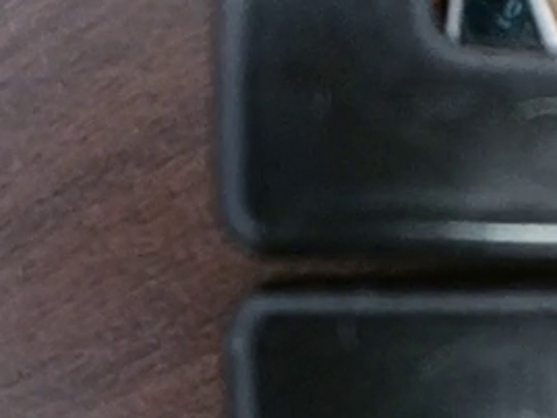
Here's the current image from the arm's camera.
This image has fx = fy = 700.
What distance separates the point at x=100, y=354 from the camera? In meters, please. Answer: 0.113 meters
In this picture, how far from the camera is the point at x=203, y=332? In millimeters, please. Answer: 111 millimeters
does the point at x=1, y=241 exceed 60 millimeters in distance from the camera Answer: yes
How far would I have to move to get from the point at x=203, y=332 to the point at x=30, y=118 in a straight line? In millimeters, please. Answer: 47 millimeters
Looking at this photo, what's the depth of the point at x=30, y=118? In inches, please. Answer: 4.5 inches
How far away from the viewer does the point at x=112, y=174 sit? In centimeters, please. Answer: 11.3 centimeters
